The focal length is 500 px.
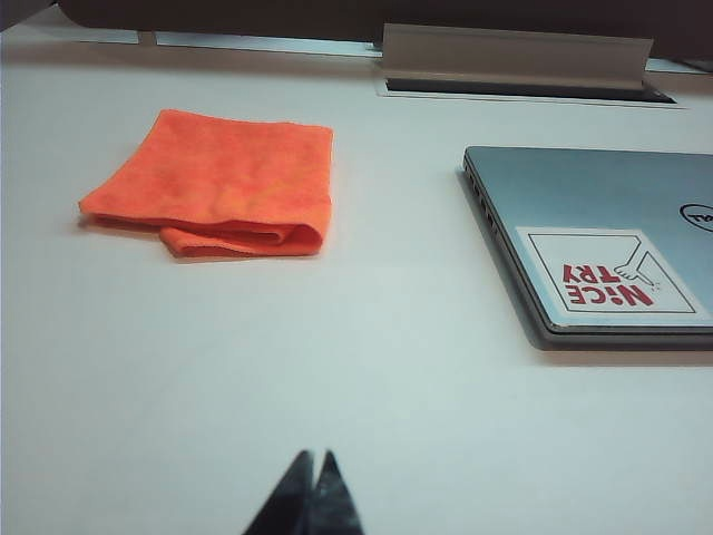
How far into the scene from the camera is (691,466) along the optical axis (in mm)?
235

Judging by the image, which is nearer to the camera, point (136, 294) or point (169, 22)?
point (136, 294)

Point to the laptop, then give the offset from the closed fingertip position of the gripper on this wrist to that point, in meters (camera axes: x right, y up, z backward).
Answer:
(602,246), offset (0.166, 0.053, -0.243)

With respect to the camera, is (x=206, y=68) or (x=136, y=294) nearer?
(x=136, y=294)

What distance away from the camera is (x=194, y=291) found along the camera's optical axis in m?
0.31

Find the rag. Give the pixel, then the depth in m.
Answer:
(223, 196), 0.368 m

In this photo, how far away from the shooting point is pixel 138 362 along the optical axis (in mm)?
262

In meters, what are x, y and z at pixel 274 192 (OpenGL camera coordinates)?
(-0.068, 0.057, -0.377)

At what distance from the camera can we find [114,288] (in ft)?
1.00

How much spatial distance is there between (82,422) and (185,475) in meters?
0.06

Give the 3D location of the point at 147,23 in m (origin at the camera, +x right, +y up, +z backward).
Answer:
(-0.293, 0.329, -0.682)

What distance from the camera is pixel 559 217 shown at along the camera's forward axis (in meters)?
0.36

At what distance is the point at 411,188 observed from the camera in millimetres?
427

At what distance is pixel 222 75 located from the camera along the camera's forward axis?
2.037ft

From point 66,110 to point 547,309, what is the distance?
0.49 metres

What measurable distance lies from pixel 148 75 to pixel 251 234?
374mm

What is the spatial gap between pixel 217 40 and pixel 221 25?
0.04 m

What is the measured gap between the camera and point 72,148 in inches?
17.35
